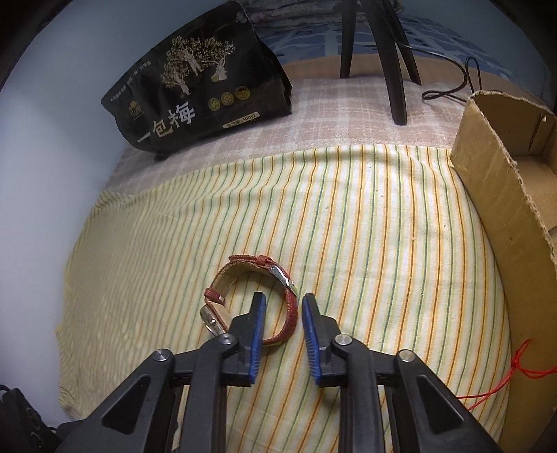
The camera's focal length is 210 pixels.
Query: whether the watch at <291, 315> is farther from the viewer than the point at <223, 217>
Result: no
